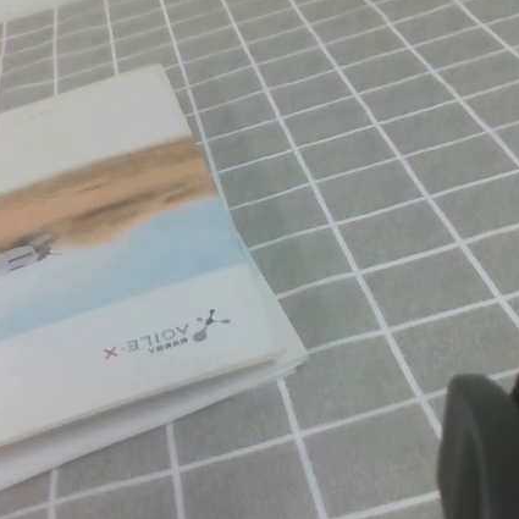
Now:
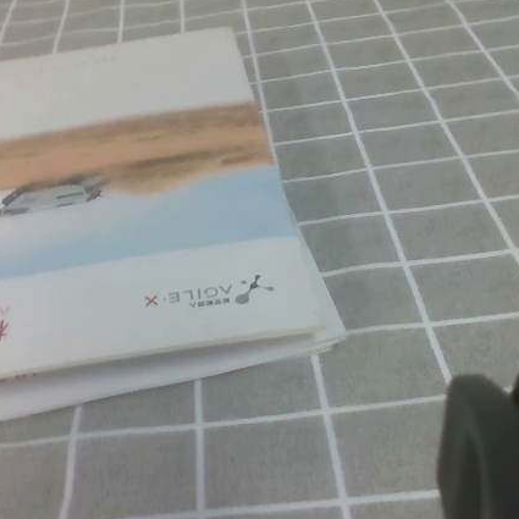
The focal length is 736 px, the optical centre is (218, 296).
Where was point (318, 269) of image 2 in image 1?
[272, 292]
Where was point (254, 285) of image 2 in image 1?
[210, 320]
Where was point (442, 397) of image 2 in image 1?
[409, 402]
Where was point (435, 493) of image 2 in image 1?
[414, 501]
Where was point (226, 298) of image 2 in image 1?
[184, 338]
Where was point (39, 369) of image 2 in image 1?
[8, 440]
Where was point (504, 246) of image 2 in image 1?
[451, 239]
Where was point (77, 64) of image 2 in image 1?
[14, 123]
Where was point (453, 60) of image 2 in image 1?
[381, 61]
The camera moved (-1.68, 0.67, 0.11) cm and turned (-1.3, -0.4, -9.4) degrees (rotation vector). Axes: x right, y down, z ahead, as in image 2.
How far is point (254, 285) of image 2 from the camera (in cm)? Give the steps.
Match in image 1: (210, 320)
Lens distortion: small
With the camera's turn undone = (210, 320) rotated by (1.3, 0.4, 9.4) degrees = (213, 302)
Parallax in x = 213 - 254 = -41 px
Pixels from centre = 213 - 218 = -5 px
Depth = (focal length * move right - pixels from centre * move ahead) / parallax = (736 * (-1.68) - (-5) * 0.11) / (-41) = (-1236.48 - (-0.55)) / (-41) = -1235.93 / (-41) = 30.1 cm
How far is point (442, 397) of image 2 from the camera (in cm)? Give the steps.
Match in image 1: (409, 402)
Lens distortion: small
With the camera's turn undone = (409, 402) rotated by (1.3, 0.4, 9.4) degrees = (395, 415)
Parallax in x = 395 - 442 = -47 px
Pixels from centre = 395 - 218 = 177 px
Depth = (focal length * move right - pixels from centre * move ahead) / parallax = (736 * (-1.68) - 177 * 0.11) / (-47) = (-1236.48 - 19.47) / (-47) = -1255.95 / (-47) = 26.7 cm
